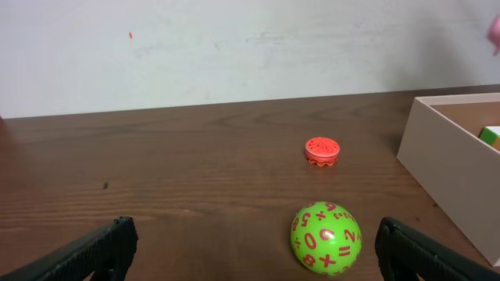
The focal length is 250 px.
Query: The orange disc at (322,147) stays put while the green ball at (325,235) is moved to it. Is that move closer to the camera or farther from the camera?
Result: farther
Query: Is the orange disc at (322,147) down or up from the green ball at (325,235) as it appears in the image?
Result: up
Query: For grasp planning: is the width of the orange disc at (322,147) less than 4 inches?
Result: yep
